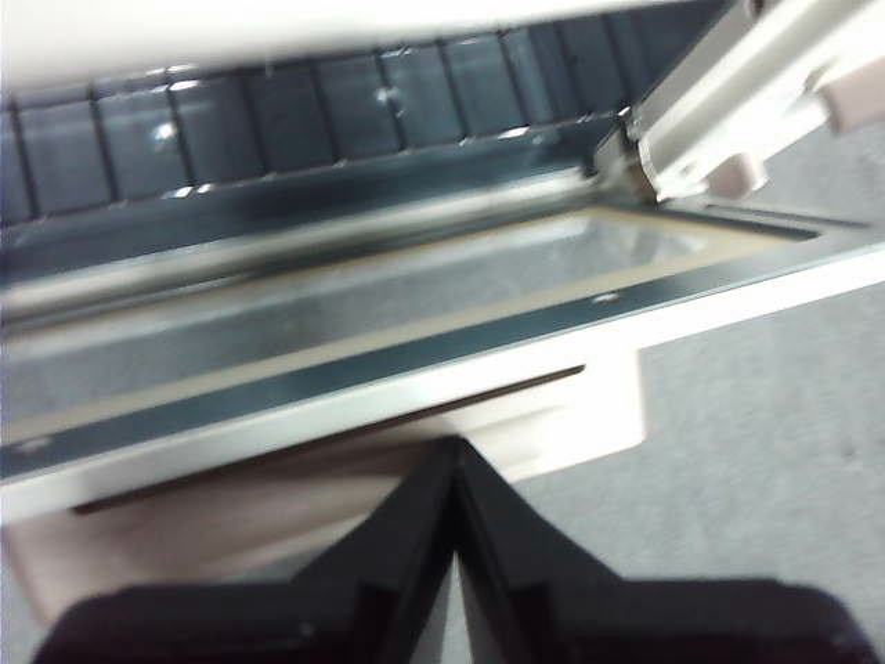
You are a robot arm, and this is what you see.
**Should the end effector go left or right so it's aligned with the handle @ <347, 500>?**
left

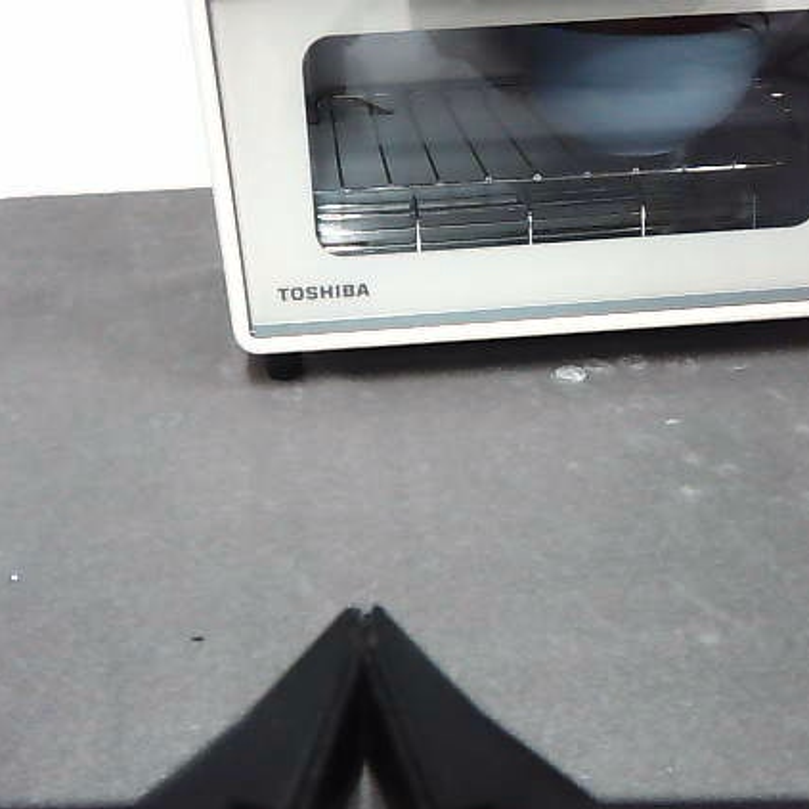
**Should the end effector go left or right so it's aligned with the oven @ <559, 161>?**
right

